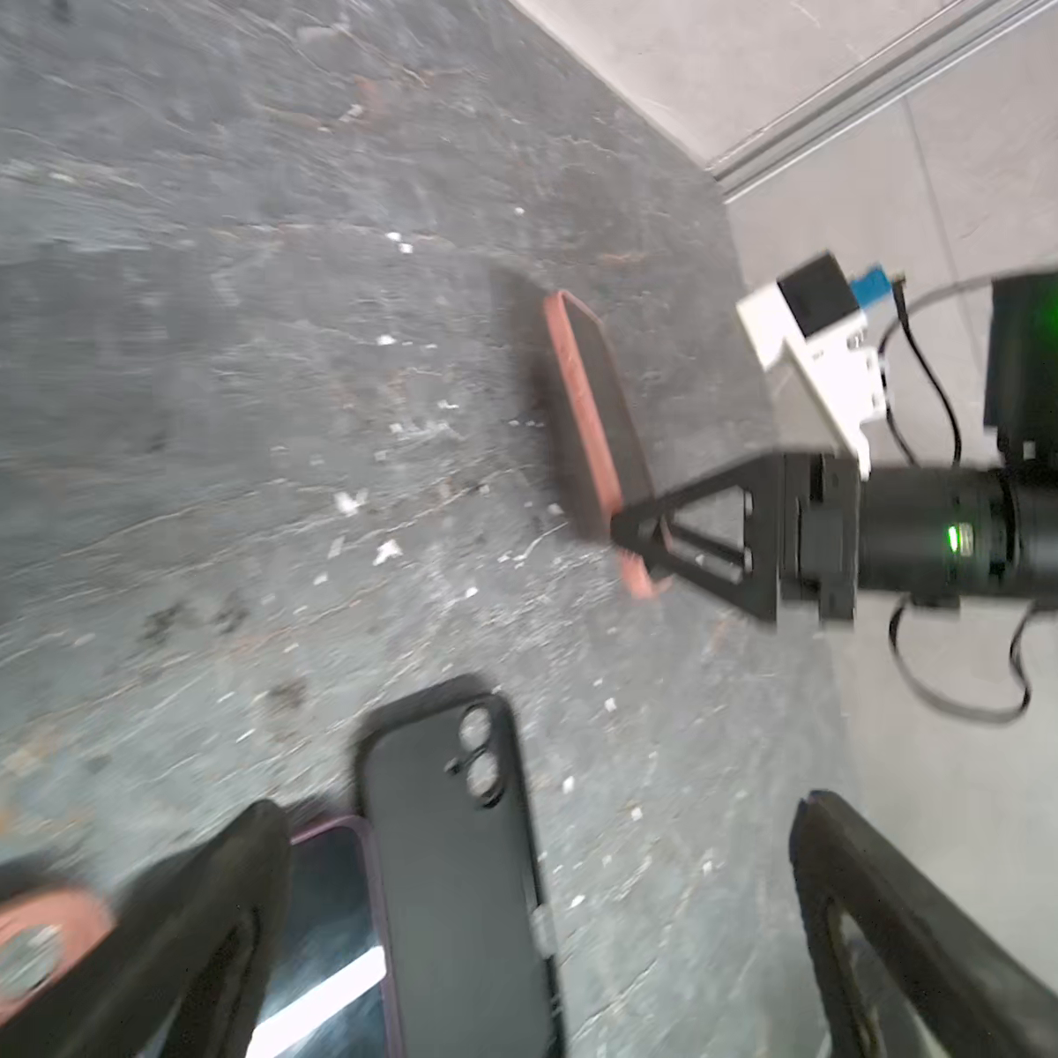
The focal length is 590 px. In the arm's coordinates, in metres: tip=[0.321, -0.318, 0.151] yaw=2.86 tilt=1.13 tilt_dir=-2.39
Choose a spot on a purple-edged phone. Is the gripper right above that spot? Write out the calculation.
Purple-edged phone: at (326, 1016)
Where the gripper would land: (220, 817)
Offset right in the picture ≈ 0.044 m
Offset up in the picture ≈ -0.056 m
Picture right, in the arm's axes = (cos(yaw), sin(yaw)) = (cos(2.86), sin(2.86)) = (-0.961, 0.278)
Picture up, in the arm's axes = (-sin(yaw), cos(yaw)) = (-0.278, -0.961)
Move = offset right * picture right + offset up * picture up = 0.044 * (-0.961, 0.278) + (-0.056) * (-0.278, -0.961) = (-0.027, 0.066) m
Target = tip + move = (0.321, -0.318) + (-0.027, 0.066) = (0.294, -0.252) m
Distance to move = sqrt((-0.027)^2 + 0.066^2) = 0.071 m
Lined up (within 0.02 m)? 0.071 >= 0.02, so no
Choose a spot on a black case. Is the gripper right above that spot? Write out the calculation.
Black case: at (455, 850)
Where the gripper would land: (220, 817)
Offset right in the picture ≈ 0.090 m
Offset up in the picture ≈ -0.015 m
Picture right, in the arm's axes = (cos(yaw), sin(yaw)) = (cos(2.86), sin(2.86)) = (-0.961, 0.278)
Picture up, in the arm's axes = (-sin(yaw), cos(yaw)) = (-0.278, -0.961)
Move = offset right * picture right + offset up * picture up = 0.090 * (-0.961, 0.278) + (-0.015) * (-0.278, -0.961) = (-0.082, 0.039) m
Target = tip + move = (0.321, -0.318) + (-0.082, 0.039) = (0.239, -0.279) m
Distance to move = sqrt((-0.082)^2 + 0.039^2) = 0.091 m
Lined up (within 0.02 m)? 0.091 >= 0.02, so no
